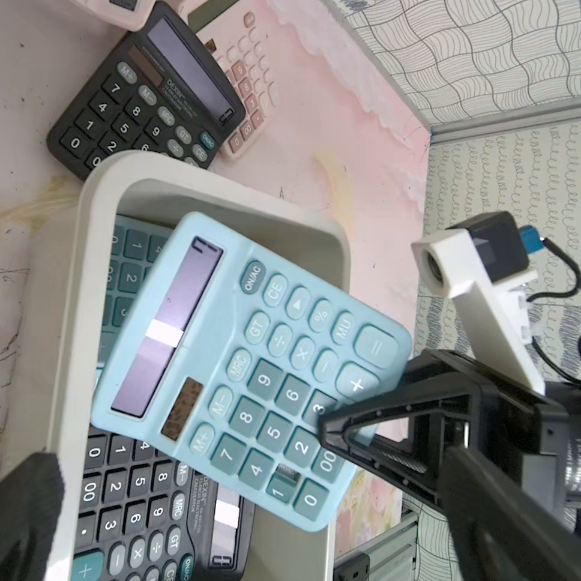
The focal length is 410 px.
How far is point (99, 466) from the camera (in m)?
0.252
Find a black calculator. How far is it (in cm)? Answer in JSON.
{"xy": [157, 100], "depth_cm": 33.9}
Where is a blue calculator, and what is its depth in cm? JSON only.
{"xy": [245, 348], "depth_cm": 22.0}
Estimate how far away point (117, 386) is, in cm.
21.1
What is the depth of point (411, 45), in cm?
66.9
